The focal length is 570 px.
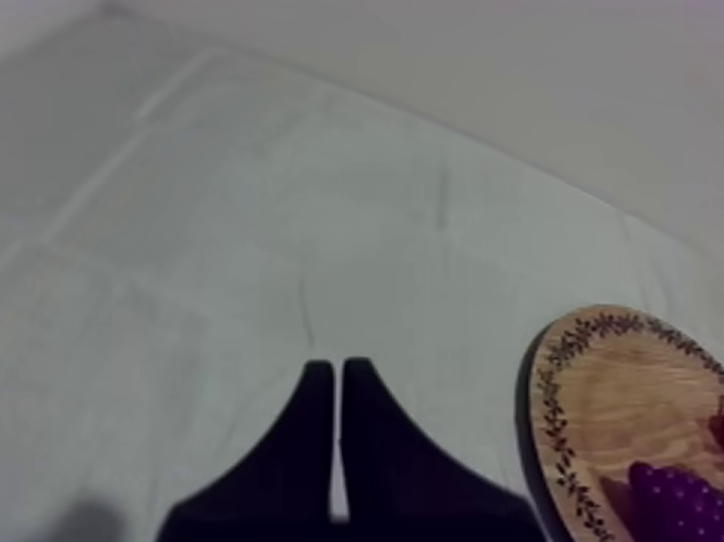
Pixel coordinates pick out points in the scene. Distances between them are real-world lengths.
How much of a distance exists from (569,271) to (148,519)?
42.9cm

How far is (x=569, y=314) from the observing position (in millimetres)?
456

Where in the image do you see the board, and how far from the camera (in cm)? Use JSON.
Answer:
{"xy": [600, 395], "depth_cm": 40.4}

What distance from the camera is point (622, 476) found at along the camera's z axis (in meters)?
0.343

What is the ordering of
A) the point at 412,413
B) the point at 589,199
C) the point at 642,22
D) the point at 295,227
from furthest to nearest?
the point at 589,199
the point at 642,22
the point at 295,227
the point at 412,413

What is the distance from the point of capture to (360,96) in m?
0.651

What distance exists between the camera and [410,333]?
40.2 cm

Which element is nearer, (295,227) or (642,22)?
(295,227)

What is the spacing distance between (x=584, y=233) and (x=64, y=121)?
1.774 feet

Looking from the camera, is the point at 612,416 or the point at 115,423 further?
the point at 612,416

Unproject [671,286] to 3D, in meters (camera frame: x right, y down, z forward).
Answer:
(0.354, 0.017, 0.582)

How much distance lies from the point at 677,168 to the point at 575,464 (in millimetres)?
457

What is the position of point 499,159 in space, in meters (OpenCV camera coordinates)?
(0.160, -0.129, 0.641)

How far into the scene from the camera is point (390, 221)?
48.9 centimetres

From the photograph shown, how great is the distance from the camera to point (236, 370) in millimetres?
336

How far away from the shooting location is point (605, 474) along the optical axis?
1.123 feet

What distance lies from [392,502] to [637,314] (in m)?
0.497

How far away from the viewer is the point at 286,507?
0.225ft
